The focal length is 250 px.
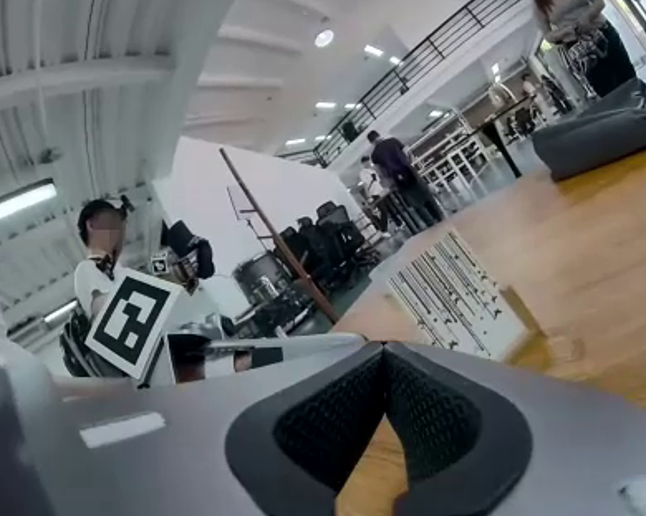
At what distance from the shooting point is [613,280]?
141mm

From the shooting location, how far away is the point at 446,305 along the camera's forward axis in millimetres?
210

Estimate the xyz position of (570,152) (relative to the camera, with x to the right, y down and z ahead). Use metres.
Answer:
(0.490, -0.198, 0.315)

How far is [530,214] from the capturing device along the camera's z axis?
0.376 meters

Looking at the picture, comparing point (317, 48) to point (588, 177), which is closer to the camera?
point (588, 177)

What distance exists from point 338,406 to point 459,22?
676.8 cm

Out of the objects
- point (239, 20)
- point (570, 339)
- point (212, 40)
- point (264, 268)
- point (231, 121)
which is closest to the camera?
point (570, 339)

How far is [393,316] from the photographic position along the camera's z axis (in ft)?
1.553

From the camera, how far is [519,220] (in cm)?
39.2

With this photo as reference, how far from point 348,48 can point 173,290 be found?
691.3 cm

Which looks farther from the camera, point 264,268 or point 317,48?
point 317,48

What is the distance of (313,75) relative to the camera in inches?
212.10

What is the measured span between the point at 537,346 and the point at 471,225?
1.584 ft

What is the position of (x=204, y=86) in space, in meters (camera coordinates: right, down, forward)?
(-2.869, -3.668, 4.796)

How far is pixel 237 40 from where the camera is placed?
4.129 m

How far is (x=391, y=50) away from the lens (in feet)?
15.424

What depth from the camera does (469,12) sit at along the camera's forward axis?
312.0cm

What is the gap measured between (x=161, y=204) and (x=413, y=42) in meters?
6.197

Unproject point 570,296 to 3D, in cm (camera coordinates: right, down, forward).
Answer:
(24.4, 5.2, 17.9)

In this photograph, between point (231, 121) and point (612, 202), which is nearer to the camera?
point (612, 202)

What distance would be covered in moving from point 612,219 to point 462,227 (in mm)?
440

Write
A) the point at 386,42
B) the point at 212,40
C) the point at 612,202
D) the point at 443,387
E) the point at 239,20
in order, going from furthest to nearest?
the point at 386,42
the point at 239,20
the point at 212,40
the point at 612,202
the point at 443,387

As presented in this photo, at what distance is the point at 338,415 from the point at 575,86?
19.759ft
